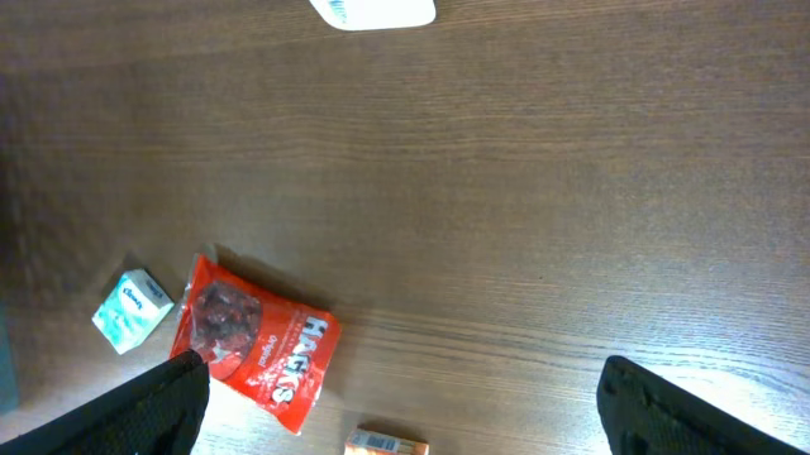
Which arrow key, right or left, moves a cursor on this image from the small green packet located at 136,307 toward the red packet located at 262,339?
Right.
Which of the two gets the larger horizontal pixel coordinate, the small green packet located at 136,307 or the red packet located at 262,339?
The red packet.
